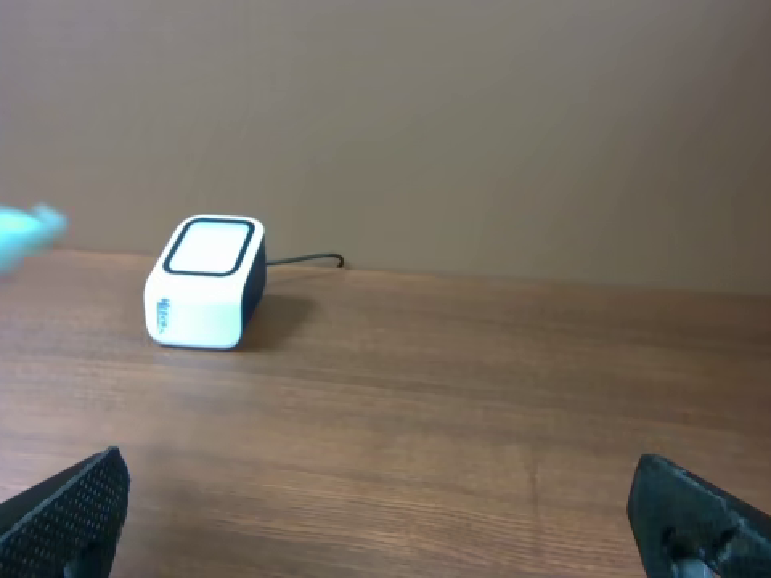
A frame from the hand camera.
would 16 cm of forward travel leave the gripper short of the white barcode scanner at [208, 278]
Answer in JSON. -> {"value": true}
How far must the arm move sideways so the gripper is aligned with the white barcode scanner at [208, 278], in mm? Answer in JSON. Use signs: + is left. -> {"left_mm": 152}
